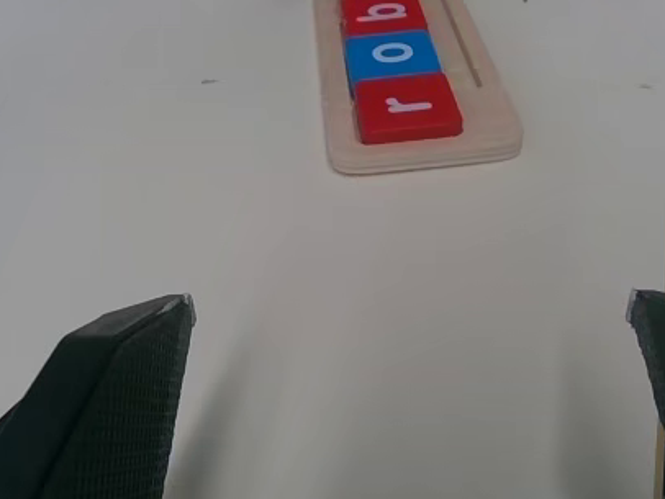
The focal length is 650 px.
Question: Estimate the true distance between the point at (x=374, y=388) and the point at (x=269, y=184).
(a) 40 millimetres (b) 159 millimetres (c) 20 millimetres (d) 80 millimetres
Answer: (d) 80 millimetres

Question: please estimate depth for the point at (x=411, y=252)
(a) 338 millimetres (b) 660 millimetres (c) 88 millimetres (d) 173 millimetres
Answer: (d) 173 millimetres

Question: Give me the range from the camera to the point at (x=479, y=383).
(a) 100 millimetres (b) 71 millimetres (c) 201 millimetres (d) 142 millimetres
Answer: (d) 142 millimetres

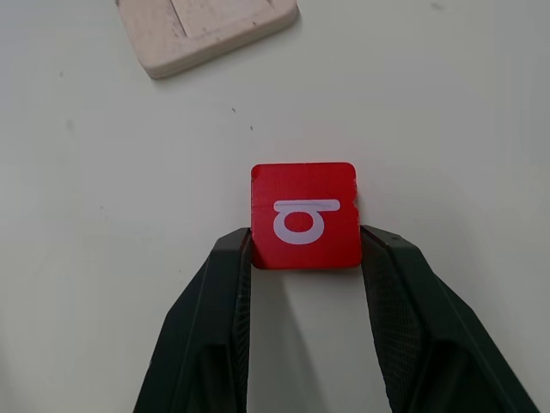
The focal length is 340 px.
Question: Estimate the true distance between the point at (x=403, y=327) and the point at (x=279, y=14).
(a) 115 millimetres (b) 81 millimetres
Answer: (a) 115 millimetres

Question: please estimate depth for the point at (x=137, y=262)
(a) 529 millimetres (b) 244 millimetres (c) 113 millimetres (d) 52 millimetres
Answer: (c) 113 millimetres

Question: Give me the range from the camera to the point at (x=239, y=55).
(a) 128 millimetres (b) 237 millimetres
Answer: (a) 128 millimetres

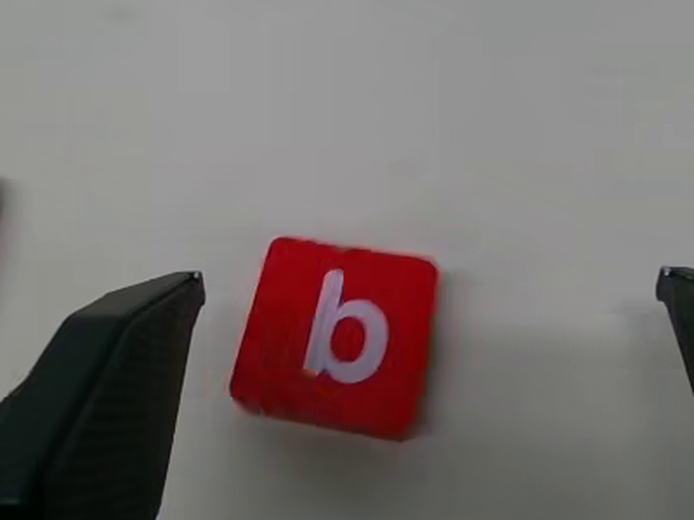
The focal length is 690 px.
Question: Estimate the true distance between the point at (x=516, y=323) and the point at (x=693, y=285).
(a) 20 millimetres (b) 38 millimetres
Answer: (b) 38 millimetres

Question: please estimate depth for the point at (x=502, y=297)
(a) 48 millimetres (b) 215 millimetres (c) 130 millimetres (d) 79 millimetres
Answer: (c) 130 millimetres

Question: Give me the range from the camera to the point at (x=361, y=487).
(a) 30 millimetres (b) 115 millimetres (c) 47 millimetres (d) 74 millimetres
Answer: (b) 115 millimetres

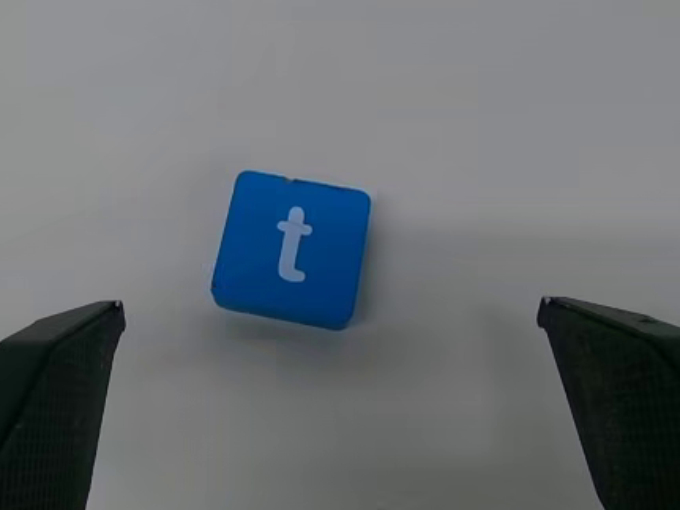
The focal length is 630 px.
Question: Estimate the true distance between the point at (x=3, y=471) and the point at (x=403, y=499).
(a) 187 millimetres (b) 40 millimetres (c) 404 millimetres (d) 86 millimetres
Answer: (d) 86 millimetres

Question: please estimate depth for the point at (x=3, y=471)
(a) 30 millimetres (b) 57 millimetres
Answer: (b) 57 millimetres

Question: Give me the range from the camera to the point at (x=85, y=362).
(a) 81 millimetres (b) 54 millimetres
Answer: (a) 81 millimetres

